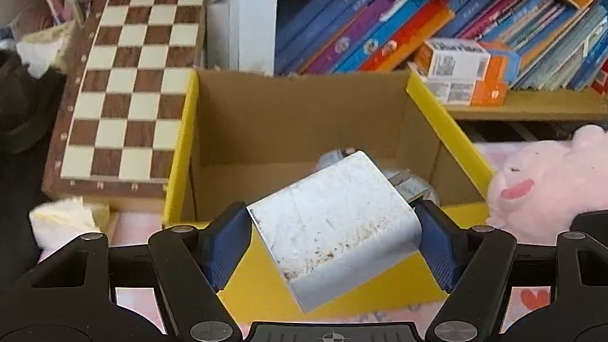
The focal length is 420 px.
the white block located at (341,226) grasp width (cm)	4.7
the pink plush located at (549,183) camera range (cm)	18.8
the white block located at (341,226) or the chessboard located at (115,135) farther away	chessboard
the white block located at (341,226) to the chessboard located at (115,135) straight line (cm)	31.6
